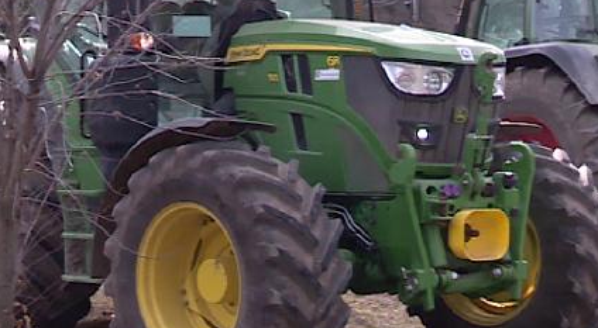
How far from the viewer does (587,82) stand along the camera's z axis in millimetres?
9747

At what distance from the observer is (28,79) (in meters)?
5.08

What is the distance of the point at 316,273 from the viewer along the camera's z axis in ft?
18.0

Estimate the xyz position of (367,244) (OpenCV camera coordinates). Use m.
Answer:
(0.33, 0.39, 6.18)

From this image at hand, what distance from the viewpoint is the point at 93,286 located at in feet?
23.8

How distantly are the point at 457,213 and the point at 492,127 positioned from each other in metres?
0.75

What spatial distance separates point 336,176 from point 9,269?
67.6 inches

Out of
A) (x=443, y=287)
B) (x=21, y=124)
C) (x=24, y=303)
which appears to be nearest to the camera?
(x=21, y=124)

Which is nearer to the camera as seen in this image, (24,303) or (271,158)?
(271,158)

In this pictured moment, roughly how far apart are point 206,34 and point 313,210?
1451 millimetres

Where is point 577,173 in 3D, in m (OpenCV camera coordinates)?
(1.50, 0.05, 6.83)

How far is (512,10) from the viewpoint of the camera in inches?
445

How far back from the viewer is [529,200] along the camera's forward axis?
652cm

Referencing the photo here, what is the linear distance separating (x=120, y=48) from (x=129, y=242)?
1.04 meters

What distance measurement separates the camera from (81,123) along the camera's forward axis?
6.88 meters

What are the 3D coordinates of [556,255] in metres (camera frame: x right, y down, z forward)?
(1.31, 0.47, 6.50)

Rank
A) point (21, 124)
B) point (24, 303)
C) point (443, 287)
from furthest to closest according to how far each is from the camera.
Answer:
point (24, 303)
point (443, 287)
point (21, 124)

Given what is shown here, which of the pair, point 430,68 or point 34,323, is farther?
point 34,323

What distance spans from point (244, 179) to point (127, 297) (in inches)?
37.0

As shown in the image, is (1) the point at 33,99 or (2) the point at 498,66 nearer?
(1) the point at 33,99

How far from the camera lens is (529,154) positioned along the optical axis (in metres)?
6.50

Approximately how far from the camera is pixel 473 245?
6.10 meters

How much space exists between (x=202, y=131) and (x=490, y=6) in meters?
5.94
